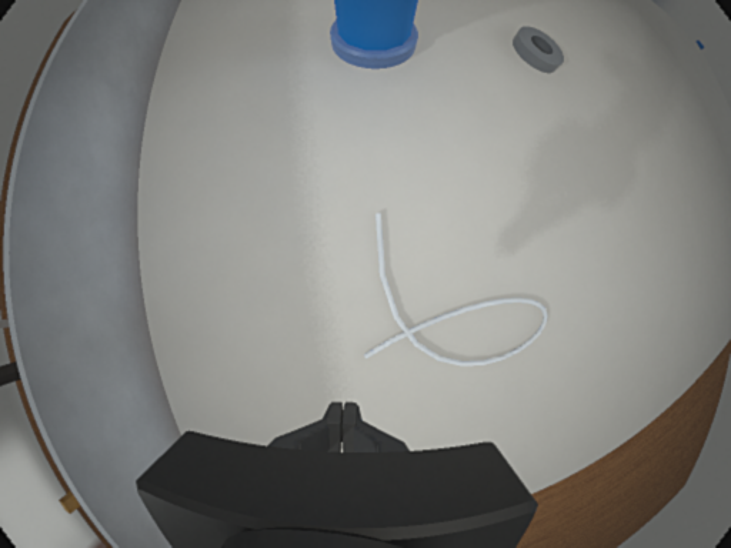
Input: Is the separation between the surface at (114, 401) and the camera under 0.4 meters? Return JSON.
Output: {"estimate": true}
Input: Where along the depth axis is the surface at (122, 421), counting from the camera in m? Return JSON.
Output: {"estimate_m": 0.170}
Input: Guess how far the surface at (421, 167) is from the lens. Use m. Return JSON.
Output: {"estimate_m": 0.223}
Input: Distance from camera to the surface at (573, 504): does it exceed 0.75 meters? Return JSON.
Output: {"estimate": true}
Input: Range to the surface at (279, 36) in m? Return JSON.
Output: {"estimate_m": 0.218}
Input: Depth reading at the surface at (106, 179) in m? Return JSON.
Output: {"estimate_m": 0.190}
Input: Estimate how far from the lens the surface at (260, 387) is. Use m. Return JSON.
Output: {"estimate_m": 0.227}
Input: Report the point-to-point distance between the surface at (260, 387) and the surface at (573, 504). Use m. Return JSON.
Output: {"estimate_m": 2.483}
